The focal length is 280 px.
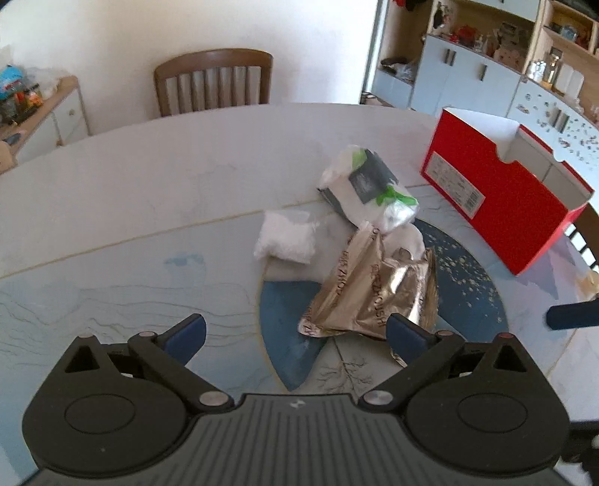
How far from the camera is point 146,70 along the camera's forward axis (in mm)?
804

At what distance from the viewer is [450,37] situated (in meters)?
1.683

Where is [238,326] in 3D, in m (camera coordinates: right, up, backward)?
(-0.044, -0.058, -0.206)

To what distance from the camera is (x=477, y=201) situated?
296 millimetres

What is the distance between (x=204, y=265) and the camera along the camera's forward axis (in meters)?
0.239

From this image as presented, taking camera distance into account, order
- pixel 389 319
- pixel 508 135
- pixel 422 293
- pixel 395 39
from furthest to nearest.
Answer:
pixel 395 39
pixel 508 135
pixel 422 293
pixel 389 319

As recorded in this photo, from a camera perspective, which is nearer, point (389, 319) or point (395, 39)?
point (389, 319)

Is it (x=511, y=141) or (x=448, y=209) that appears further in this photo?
(x=511, y=141)

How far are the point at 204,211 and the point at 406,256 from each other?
0.203m

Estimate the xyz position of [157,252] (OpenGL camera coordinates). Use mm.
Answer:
(-131, -2, -243)

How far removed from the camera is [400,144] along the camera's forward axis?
44.1 centimetres

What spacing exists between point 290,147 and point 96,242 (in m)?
0.286

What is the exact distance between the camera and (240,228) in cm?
27.3

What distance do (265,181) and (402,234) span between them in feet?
0.572

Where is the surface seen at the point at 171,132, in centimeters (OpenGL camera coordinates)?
(-20.4, 19.2, -39.7)

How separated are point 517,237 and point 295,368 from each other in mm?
282

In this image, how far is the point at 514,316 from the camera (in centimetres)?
22.8

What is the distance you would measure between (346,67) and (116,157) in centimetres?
118.9

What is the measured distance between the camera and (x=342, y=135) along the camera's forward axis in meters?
0.430

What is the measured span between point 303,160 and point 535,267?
14.13 inches

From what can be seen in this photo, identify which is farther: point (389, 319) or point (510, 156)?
point (510, 156)

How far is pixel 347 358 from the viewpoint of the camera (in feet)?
0.642

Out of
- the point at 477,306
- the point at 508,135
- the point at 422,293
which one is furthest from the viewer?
the point at 508,135
